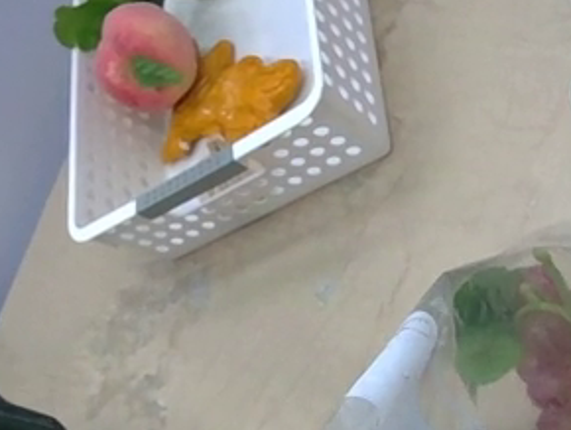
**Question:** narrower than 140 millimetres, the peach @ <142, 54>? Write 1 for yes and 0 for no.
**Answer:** 1

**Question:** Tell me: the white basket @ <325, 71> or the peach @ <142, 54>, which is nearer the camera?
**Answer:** The white basket is nearer.

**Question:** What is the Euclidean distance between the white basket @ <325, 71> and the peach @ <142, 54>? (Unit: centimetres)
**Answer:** About 17.0 centimetres, straight-line.

